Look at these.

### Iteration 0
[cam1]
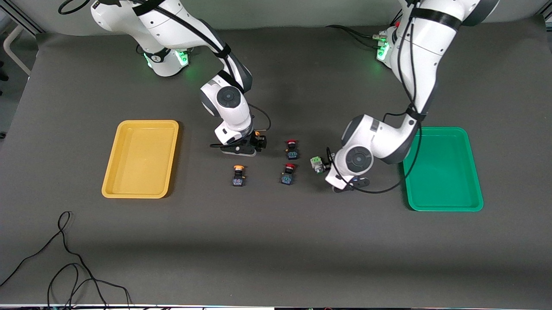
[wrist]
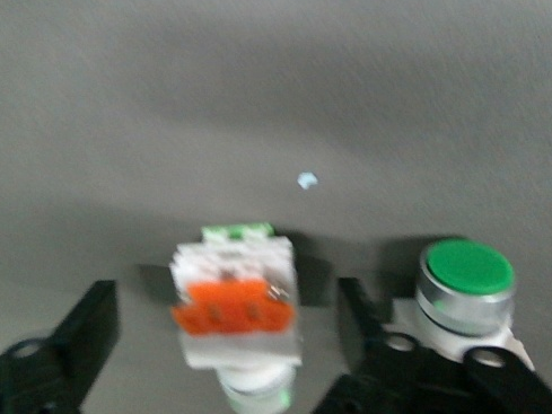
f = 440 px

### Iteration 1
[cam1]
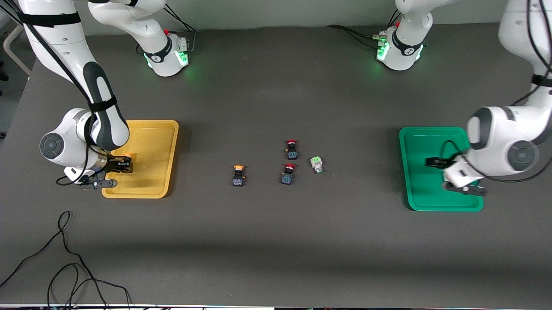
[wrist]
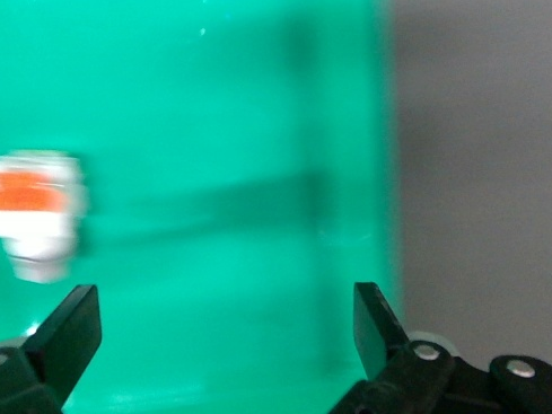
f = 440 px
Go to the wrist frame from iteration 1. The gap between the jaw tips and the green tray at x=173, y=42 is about 12 cm.
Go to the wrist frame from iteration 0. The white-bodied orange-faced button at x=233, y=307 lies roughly 4 cm from the fingertips.
